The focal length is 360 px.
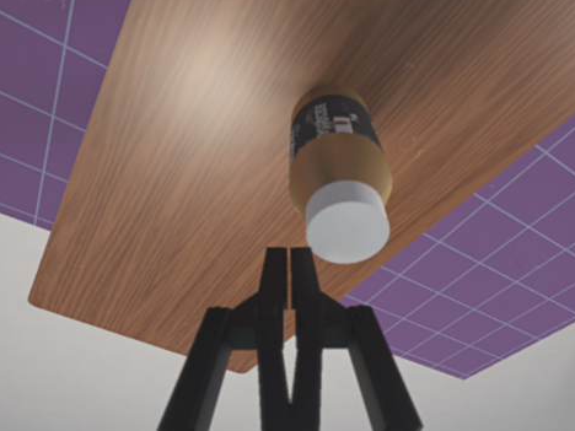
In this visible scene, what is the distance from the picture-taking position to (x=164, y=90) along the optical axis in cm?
19.3

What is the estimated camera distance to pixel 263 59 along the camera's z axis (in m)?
0.182

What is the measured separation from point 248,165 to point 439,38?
121 mm

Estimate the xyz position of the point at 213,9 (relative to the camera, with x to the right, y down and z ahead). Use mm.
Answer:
(-35, -96, 169)

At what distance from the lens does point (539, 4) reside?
164mm

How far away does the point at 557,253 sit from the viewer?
0.868 ft

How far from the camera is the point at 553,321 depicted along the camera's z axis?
31.8 cm

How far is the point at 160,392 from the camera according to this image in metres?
1.826

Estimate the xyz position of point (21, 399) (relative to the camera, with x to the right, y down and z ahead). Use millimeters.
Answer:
(-1420, 983, 1904)

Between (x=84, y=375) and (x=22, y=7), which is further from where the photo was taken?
(x=84, y=375)

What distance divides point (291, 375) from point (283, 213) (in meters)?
1.637

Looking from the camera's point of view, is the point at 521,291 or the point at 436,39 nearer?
the point at 436,39

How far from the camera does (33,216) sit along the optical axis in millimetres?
251

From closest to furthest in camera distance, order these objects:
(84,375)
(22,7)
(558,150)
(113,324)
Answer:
1. (22,7)
2. (558,150)
3. (113,324)
4. (84,375)

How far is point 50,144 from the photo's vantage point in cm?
21.5

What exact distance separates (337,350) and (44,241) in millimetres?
1186

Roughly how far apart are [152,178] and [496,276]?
0.881ft
